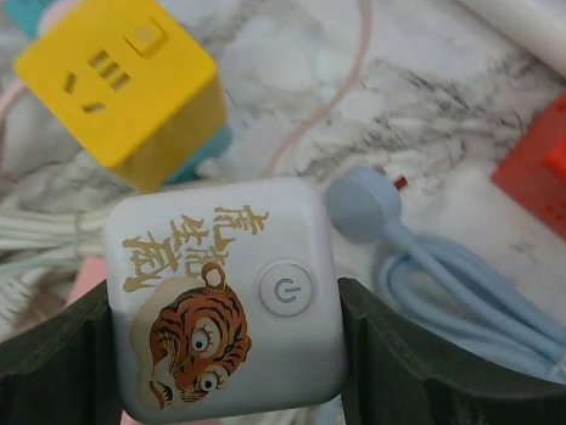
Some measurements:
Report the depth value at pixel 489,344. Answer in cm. ~21.3 cm
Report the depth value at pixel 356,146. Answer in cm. ~26.9 cm
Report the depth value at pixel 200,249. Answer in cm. ~11.3 cm
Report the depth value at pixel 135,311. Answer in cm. ~11.0 cm
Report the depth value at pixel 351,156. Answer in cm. ~26.8 cm
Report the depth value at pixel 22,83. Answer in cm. ~22.1 cm
